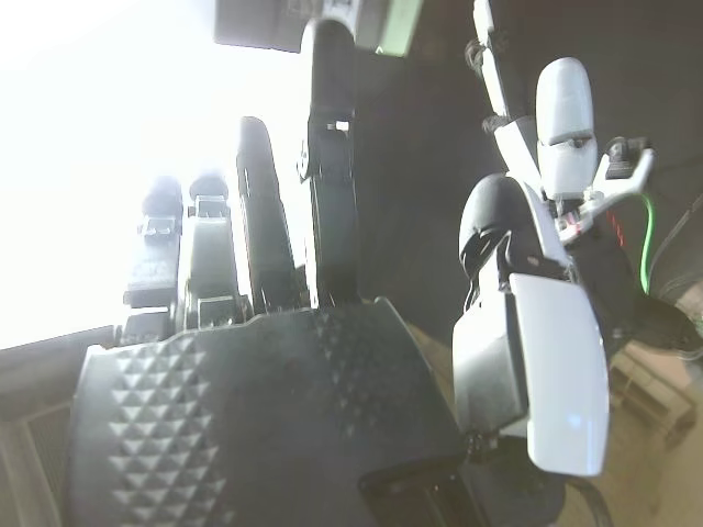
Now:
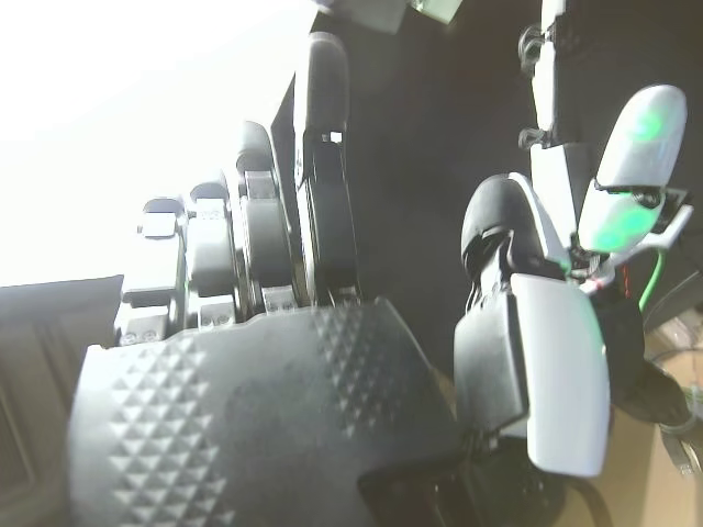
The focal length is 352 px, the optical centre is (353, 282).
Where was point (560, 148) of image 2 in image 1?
[514, 123]
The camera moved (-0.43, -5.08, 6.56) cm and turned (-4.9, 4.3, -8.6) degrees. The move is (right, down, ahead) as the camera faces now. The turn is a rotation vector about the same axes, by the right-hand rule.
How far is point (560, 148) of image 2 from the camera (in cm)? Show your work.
In image 1: (514, 123)
Lens distortion: small
Corrected for the turn = (514, 123) rotated by (4.9, -4.3, 8.6) degrees = (513, 116)
Disparity in x = 513 - 560 = -47 px
Pixels from centre = 513 - 353 = 160 px
Depth = (focal length · move right - pixels from centre · move ahead) / disparity = (352 · (-0.43) - 160 · 6.56) / (-47) = (-151.36 - 1049.6) / (-47) = -1200.96 / (-47) = 25.6 cm
